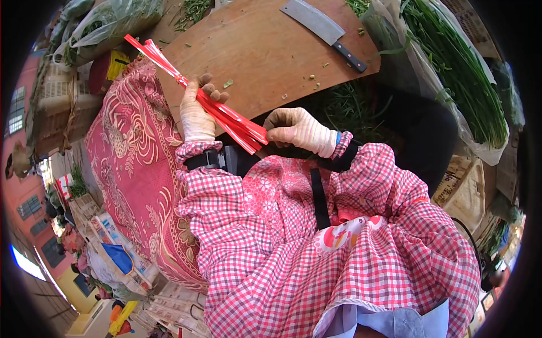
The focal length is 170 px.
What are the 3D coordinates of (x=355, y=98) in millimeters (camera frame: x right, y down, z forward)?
(327, -263, 529)

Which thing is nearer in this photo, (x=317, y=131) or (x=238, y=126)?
(x=317, y=131)

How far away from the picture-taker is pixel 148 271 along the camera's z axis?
2.960 feet

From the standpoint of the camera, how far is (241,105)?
16.62 inches

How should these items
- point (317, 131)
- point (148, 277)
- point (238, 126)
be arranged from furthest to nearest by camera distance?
point (148, 277)
point (238, 126)
point (317, 131)

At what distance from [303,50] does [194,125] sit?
0.314 m

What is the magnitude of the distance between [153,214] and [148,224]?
0.241ft

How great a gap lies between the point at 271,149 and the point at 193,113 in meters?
0.472

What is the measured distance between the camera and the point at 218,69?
0.392 metres

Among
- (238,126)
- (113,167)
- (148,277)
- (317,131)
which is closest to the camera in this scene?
(317,131)

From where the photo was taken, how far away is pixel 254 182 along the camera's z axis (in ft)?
1.277

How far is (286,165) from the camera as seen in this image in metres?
0.594

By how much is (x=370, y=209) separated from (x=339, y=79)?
0.320 meters

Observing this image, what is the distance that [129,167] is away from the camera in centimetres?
47.9

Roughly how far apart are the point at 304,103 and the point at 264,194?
1.376 feet

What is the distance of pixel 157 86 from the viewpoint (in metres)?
0.474

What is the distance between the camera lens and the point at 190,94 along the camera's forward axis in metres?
0.280

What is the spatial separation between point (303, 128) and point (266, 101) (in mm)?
167

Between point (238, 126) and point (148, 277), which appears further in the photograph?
point (148, 277)

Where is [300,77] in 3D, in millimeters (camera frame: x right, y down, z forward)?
(84, -226, 372)

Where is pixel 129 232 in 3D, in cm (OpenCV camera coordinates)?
(-87.3, 39.4, 79.1)

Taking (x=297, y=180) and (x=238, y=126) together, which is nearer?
(x=238, y=126)

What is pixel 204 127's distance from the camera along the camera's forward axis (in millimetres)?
299
